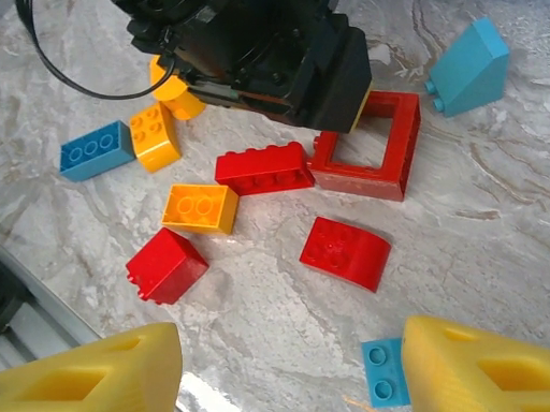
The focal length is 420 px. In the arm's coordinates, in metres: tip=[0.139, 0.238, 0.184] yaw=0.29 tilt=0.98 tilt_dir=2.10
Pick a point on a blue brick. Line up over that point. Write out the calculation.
Blue brick: pixel (384, 373)
Where the gripper would land: (387, 374)
Gap right in the picture ≈ -0.002 m
Gap up in the picture ≈ 0.001 m
Picture right, in the arm's axes = (cos(yaw), sin(yaw)) = (cos(0.29), sin(0.29)) = (0.958, 0.286)
Picture up, in the arm's axes = (-sin(yaw), cos(yaw)) = (-0.286, 0.958)
Move = gap right * picture right + gap up * picture up = -0.002 * (0.958, 0.286) + 0.001 * (-0.286, 0.958) = (-0.002, 0.000) m
New position = tip + move = (0.139, 0.238) + (-0.002, 0.000) = (0.137, 0.238) m
Distance to move = sqrt((-0.002)^2 + 0.000^2) = 0.002 m
Lined up before moving (within 0.02 m)? 0.002 < 0.02, so yes
